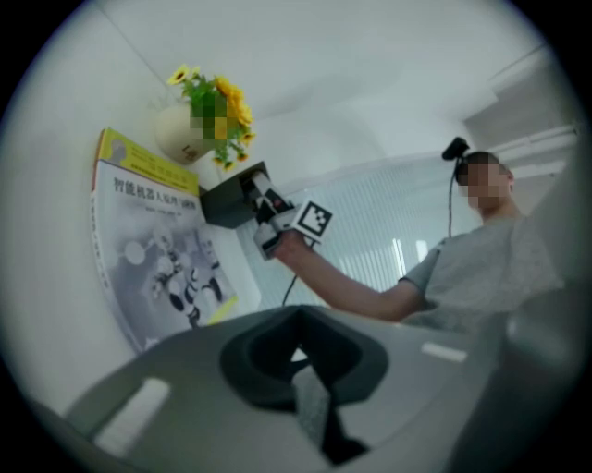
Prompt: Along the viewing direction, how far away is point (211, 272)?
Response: Roughly 8.1 inches from the viewpoint.

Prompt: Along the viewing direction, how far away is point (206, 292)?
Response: Roughly 7.0 inches from the viewpoint.

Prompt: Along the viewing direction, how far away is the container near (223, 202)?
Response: Roughly 10.1 inches from the viewpoint.

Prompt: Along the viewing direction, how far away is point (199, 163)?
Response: Roughly 11.5 inches from the viewpoint.

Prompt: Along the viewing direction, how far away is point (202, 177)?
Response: Roughly 11.7 inches from the viewpoint.

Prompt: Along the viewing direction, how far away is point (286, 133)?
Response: Roughly 17.1 inches from the viewpoint.

